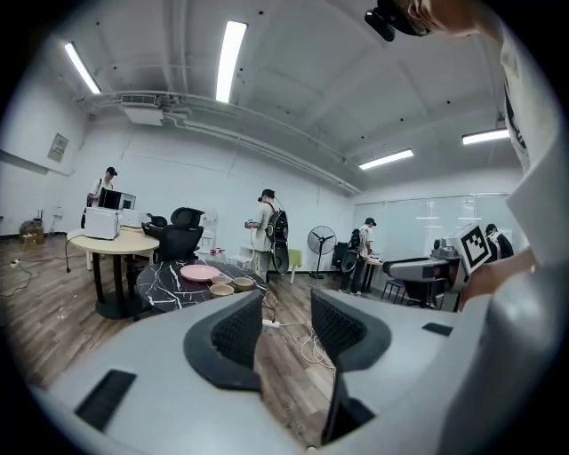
I need to know: is the surface at (282, 279) nearer the camera than the bowls at (221, 290) is?
[1] Yes
[2] No
[2] No
How far away does the surface at (207, 114) sit from the point where this was shot?
[1] 4.0 m
[2] 7.7 m
[3] 2.1 m
[4] 1.1 m
[3] 2.1 m
Is the surface at (312, 348) nearer than 2 m to the camera or not?
[1] No
[2] Yes
[2] Yes
Could you estimate how far the surface at (172, 259) is from the camera?
[1] 0.4 m
[2] 1.9 m
[3] 4.0 m
[4] 0.9 m
[4] 0.9 m
Tell me the distance from the camera to the surface at (266, 126).
[1] 0.7 m
[2] 1.4 m
[3] 4.8 m
[4] 2.6 m
[4] 2.6 m
how far is the bowls at (221, 290) from the surface at (266, 126) in real life
[1] 3.2 m
[2] 1.5 m
[1] 3.2 m
The surface at (255, 153) — depth?
[1] 2.9 m
[2] 13.7 m
[3] 6.3 m
[4] 1.4 m
[1] 2.9 m
